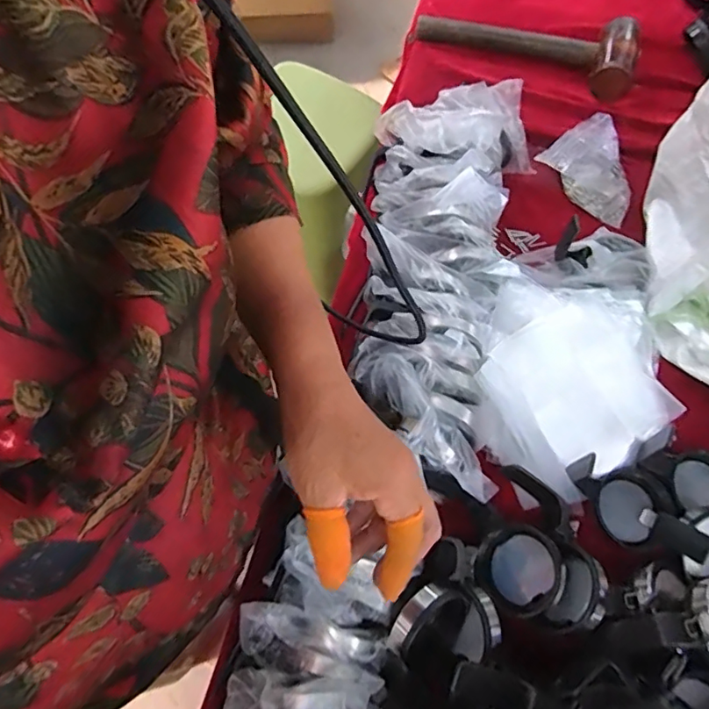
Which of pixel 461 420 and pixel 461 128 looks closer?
pixel 461 420

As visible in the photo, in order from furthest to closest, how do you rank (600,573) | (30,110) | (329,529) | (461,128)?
(461,128) → (600,573) → (329,529) → (30,110)

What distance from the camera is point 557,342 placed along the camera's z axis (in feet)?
1.76

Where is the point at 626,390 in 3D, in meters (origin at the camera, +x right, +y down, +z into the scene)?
(0.263, 0.034, 0.514)

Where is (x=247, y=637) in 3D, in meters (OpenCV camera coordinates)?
(-0.076, 0.203, 0.382)

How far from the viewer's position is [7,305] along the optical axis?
189mm

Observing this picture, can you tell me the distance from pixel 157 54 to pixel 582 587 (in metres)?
0.46

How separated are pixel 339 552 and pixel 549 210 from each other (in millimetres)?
511

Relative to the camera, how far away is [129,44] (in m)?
0.19

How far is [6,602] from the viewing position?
7.33 inches

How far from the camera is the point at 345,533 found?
11.73 inches

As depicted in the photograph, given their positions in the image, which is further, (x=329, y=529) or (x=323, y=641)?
(x=323, y=641)

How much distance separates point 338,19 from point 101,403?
209.9 centimetres

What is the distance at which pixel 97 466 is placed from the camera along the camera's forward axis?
0.640 feet

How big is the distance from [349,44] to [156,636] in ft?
6.65

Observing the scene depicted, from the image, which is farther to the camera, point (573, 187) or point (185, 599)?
point (573, 187)

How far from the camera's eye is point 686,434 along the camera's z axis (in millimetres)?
527

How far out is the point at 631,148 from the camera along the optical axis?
669 millimetres

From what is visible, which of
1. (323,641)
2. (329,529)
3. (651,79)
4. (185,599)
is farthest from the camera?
(651,79)

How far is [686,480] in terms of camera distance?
52.4cm

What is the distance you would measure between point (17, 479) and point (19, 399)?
29 millimetres

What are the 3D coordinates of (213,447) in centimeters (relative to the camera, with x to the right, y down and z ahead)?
(-8.5, 5.6, 32.2)

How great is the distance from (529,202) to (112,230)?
561mm
